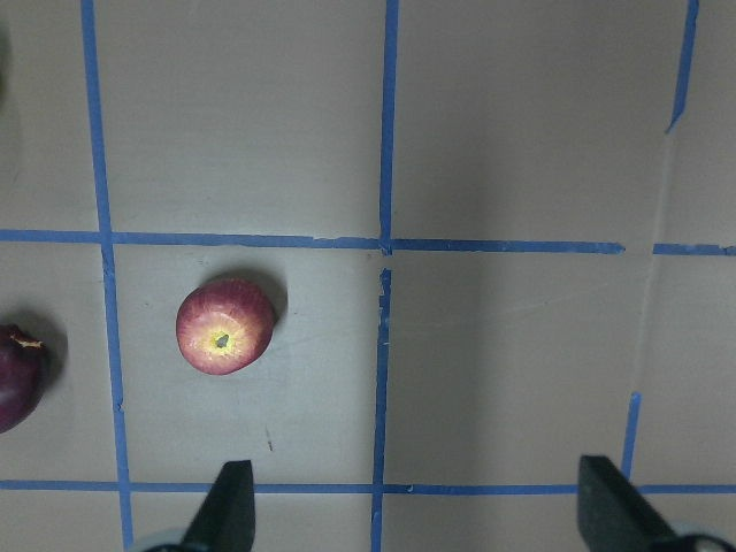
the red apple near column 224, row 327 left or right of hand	Left
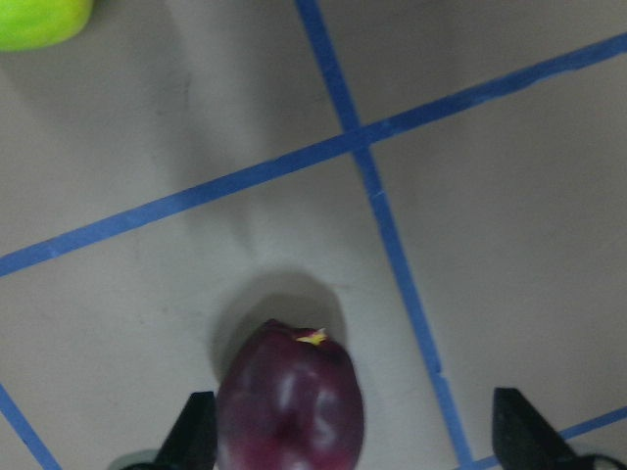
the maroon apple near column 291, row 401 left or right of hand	Left
